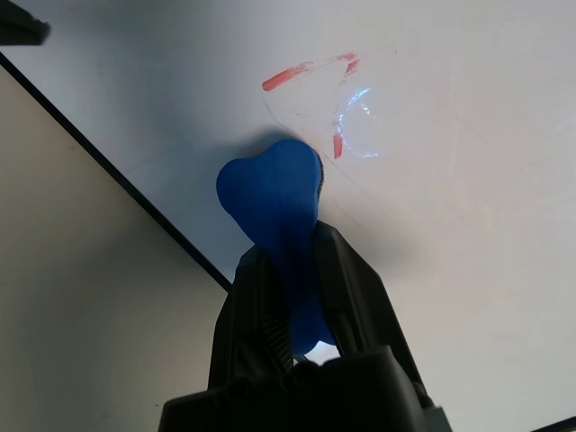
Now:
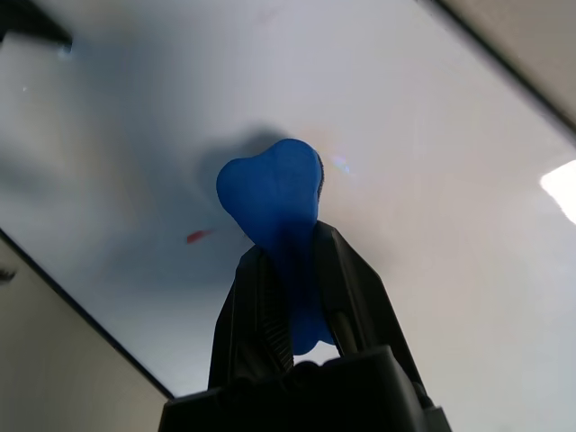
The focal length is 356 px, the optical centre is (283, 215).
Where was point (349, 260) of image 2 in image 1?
on the gripper
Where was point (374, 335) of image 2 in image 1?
on the gripper
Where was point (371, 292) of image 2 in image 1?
on the gripper
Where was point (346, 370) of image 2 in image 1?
on the gripper
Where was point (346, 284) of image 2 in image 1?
on the gripper
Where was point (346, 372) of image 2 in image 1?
on the gripper
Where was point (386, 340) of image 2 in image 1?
on the gripper
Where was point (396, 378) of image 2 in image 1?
on the gripper
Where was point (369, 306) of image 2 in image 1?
on the gripper
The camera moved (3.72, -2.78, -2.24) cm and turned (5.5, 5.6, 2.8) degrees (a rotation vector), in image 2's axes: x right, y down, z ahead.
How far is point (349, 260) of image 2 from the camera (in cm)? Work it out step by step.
Same point in image 1: it moves with the camera, so can't triangulate
Depth ≈ 10.3 cm
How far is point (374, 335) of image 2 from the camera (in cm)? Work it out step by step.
Same point in image 1: it moves with the camera, so can't triangulate
Depth ≈ 8.0 cm
